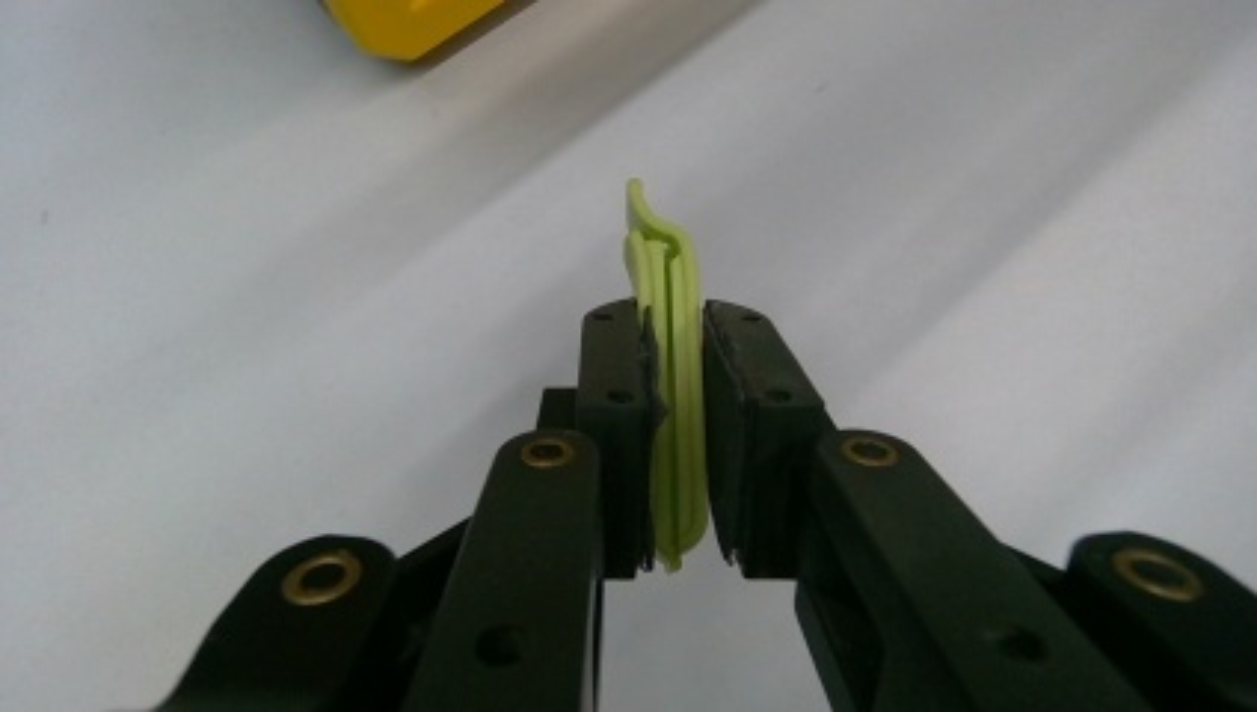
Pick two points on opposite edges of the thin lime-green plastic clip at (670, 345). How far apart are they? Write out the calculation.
Actual span ≈ 4.7 cm
Edges: (657, 219), (691, 546)
Span in the image = √((691 − 657)² + (546 − 219)²) = 329 px
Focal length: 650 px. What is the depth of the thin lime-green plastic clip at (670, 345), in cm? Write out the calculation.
Depth = focal length × actual span / span in the image = 650 × 4.7 / 329 = 9.3 cm
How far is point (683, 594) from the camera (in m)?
0.141
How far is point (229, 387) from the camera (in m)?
0.163
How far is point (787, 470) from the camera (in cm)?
7.9
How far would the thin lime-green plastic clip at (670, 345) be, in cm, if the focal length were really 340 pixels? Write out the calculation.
Depth = focal length × actual span / span in the image = 340 × 4.7 / 329 = 4.9 cm
